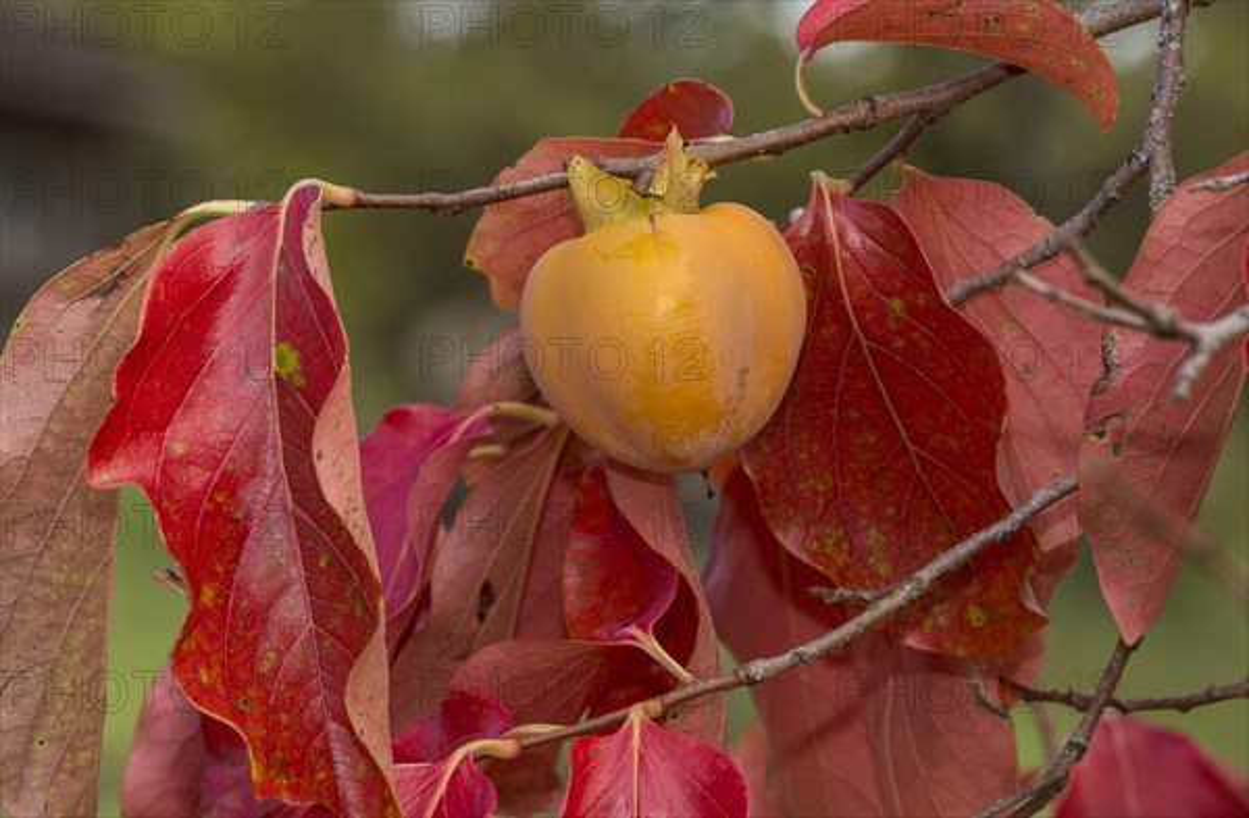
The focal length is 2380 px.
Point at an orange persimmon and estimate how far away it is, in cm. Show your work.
Position in the image: (667, 327)
Endpoints: (525, 340), (804, 319)
Apparent span = √((804 − 525)² + (340 − 319)²) = 280 px
Physical span ≈ 6.2 cm
Distance from the camera = focal length × physical span / apparent span = 2380 × 6.2 / 280 = 52.7 cm
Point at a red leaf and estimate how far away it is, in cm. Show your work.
Position in the image: (1139, 409)
Endpoints: (1123, 633), (1227, 163)
Apparent span = √((1227 − 1123)² + (633 − 163)²) = 481 px
Physical span ≈ 10.7 cm
Distance from the camera = focal length × physical span / apparent span = 2380 × 10.7 / 481 = 52.9 cm
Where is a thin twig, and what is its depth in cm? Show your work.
Position in the image: (846, 629)
Endpoints: (521, 746), (1075, 488)
Apparent span = √((1075 − 521)² + (746 − 488)²) = 611 px
Physical span ≈ 13.9 cm
Distance from the camera = focal length × physical span / apparent span = 2380 × 13.9 / 611 = 54.1 cm
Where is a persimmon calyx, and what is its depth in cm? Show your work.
Position in the image: (627, 200)
Endpoints: (573, 200), (715, 173)
Apparent span = √((715 − 573)² + (200 − 173)²) = 145 px
Physical span ≈ 3.3 cm
Distance from the camera = focal length × physical span / apparent span = 2380 × 3.3 / 145 = 54.2 cm
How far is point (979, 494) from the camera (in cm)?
57.4
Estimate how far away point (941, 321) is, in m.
0.567
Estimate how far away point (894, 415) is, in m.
0.582
